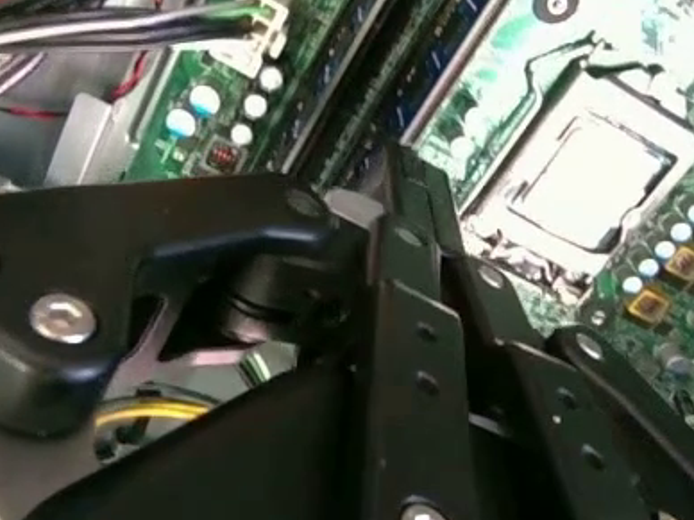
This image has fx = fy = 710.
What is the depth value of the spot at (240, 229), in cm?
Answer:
10.4 cm
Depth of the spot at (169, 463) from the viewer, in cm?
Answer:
6.9 cm
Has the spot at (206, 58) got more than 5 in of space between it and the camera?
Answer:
Yep
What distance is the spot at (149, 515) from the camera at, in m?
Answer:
0.064 m
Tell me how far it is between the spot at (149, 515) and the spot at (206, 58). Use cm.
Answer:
14.4 cm
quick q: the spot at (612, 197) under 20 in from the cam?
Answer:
Yep
